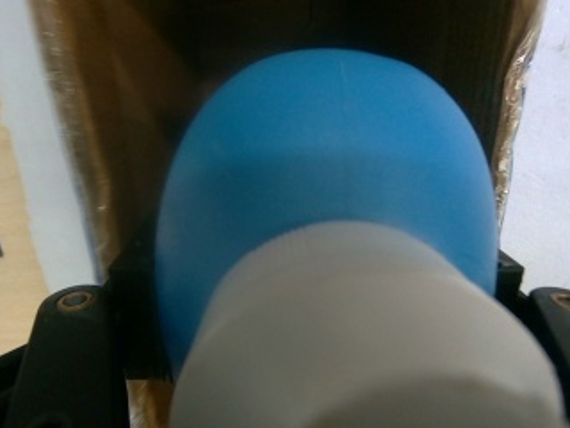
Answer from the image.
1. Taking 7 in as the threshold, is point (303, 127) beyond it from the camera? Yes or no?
no
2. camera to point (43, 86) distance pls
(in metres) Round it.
Roughly 0.24 m.
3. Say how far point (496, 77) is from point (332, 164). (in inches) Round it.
It comes to 2 in.
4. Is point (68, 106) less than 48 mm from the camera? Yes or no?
no
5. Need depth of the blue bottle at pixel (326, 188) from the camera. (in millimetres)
The camera is 78 mm from the blue bottle at pixel (326, 188).
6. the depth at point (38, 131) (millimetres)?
Maybe 249 mm.
